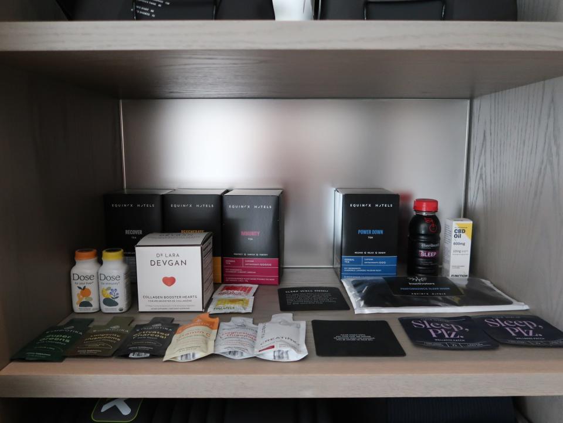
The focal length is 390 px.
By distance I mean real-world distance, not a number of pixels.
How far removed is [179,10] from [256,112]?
0.38m

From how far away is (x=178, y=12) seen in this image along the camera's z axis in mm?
577

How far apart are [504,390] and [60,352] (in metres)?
0.60

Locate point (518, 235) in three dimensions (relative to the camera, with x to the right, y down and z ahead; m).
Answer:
(0.43, 0.04, 0.71)

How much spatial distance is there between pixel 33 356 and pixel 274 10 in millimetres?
680

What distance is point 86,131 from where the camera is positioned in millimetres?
774

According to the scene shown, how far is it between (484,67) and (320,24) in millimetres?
275

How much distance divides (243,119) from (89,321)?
1.81ft

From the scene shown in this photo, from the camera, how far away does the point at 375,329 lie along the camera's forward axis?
2.05 feet

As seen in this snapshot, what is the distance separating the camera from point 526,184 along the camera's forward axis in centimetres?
68

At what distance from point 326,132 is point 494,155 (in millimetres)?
369

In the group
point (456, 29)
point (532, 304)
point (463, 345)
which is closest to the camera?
point (456, 29)

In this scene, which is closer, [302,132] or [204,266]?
[204,266]

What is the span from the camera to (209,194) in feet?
2.69

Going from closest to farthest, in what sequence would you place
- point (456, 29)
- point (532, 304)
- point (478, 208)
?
point (456, 29) < point (532, 304) < point (478, 208)

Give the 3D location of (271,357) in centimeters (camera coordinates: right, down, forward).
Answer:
(-1, 20, 53)

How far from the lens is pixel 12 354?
53 centimetres

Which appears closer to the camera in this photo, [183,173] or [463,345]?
[463,345]

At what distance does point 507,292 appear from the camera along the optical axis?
29.7 inches

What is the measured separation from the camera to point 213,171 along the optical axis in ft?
3.17

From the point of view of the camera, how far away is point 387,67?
0.59 metres

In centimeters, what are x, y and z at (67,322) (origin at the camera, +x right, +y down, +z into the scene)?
(-35, 18, 64)
